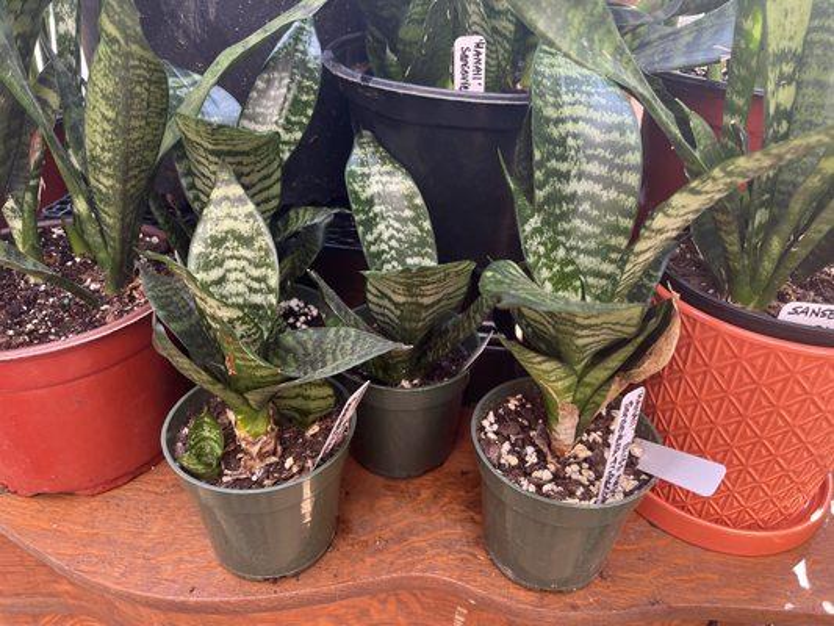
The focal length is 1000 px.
> Quick check: how far is the black plastic pot located at column 442, row 151 from the printed plant tag located at column 621, row 443 in inches?
It comes to 8.4 inches.
> Would you mind estimating how wide the green striped leaf located at column 579, row 176 is in inches?
2.2 inches
> Need the black plastic pot located at column 442, row 151's length. Answer in inches.
6.9 inches end to end.
> What gripper opening do I need for the green plastic pot located at column 545, row 521 in inches?
It's about 4.6 inches across.
> please estimate depth for the green plastic pot located at column 545, row 521
Answer in inches.
About 22.0 inches.
